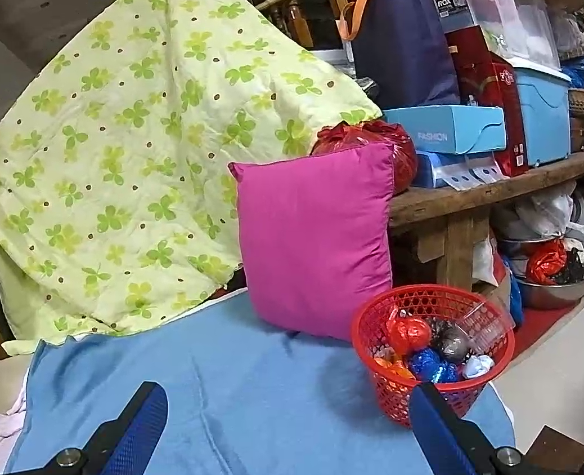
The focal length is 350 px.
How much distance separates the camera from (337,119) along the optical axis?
0.775 meters

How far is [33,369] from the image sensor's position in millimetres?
679

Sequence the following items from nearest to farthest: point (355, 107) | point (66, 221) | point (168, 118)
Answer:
point (355, 107), point (66, 221), point (168, 118)

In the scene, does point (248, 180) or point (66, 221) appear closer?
point (248, 180)

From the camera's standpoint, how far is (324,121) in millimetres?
773

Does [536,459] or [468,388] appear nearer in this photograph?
[468,388]

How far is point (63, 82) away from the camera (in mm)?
1000

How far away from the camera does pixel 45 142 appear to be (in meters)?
1.000

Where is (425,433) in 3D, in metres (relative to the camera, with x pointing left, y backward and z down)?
(-0.043, -0.091, 0.061)

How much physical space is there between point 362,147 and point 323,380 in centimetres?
40.2

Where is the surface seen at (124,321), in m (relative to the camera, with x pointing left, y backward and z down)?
(0.540, -0.991, 0.254)

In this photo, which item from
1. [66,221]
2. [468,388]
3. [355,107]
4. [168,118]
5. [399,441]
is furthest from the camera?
[168,118]

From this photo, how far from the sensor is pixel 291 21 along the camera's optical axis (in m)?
1.364

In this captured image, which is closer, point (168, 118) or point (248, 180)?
point (248, 180)

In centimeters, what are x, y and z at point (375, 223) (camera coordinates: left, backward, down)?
(-13.3, -54.4, -2.4)

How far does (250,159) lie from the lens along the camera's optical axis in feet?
3.024

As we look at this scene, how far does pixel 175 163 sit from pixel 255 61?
0.464 meters

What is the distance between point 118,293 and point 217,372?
568 millimetres

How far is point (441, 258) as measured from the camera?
2.460 feet

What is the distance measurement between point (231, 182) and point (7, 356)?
3.209 ft

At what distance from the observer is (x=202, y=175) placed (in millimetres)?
1049

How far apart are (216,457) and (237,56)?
102.3 centimetres

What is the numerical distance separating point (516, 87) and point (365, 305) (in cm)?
76.6
